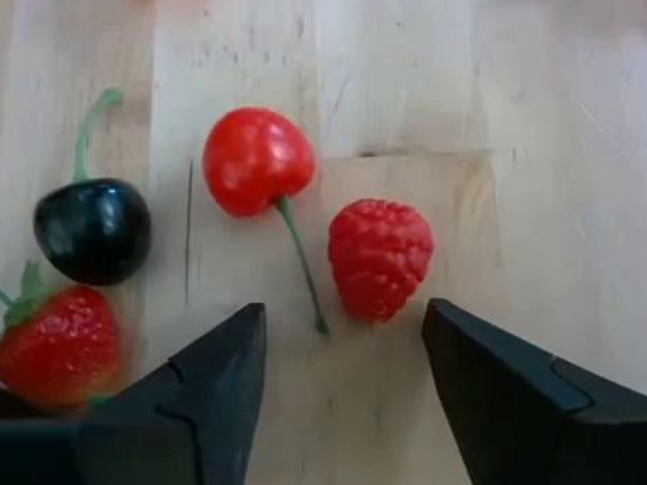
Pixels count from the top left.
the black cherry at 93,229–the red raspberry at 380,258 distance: 6.3 centimeters
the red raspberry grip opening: 2.2 centimeters
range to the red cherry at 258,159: 10.2 centimeters
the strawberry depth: 9.9 centimeters
